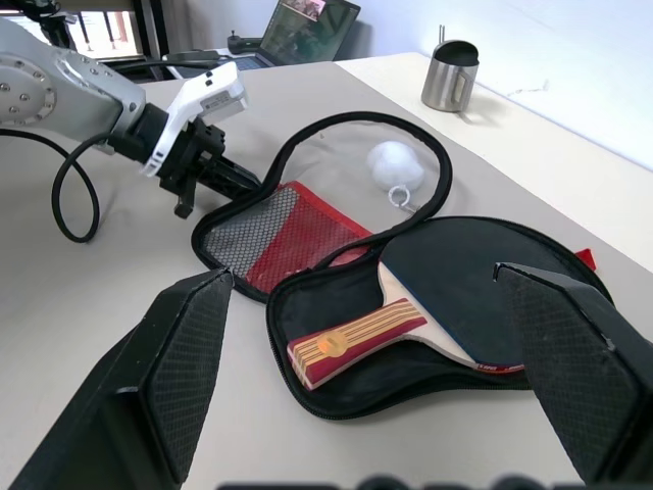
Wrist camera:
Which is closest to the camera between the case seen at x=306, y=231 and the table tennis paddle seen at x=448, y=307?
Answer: the table tennis paddle
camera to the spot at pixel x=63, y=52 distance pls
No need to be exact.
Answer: 0.29 metres
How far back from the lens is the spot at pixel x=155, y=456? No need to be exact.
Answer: 0.06 metres
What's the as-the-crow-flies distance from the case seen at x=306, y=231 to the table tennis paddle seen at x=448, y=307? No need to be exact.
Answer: 0.14 metres
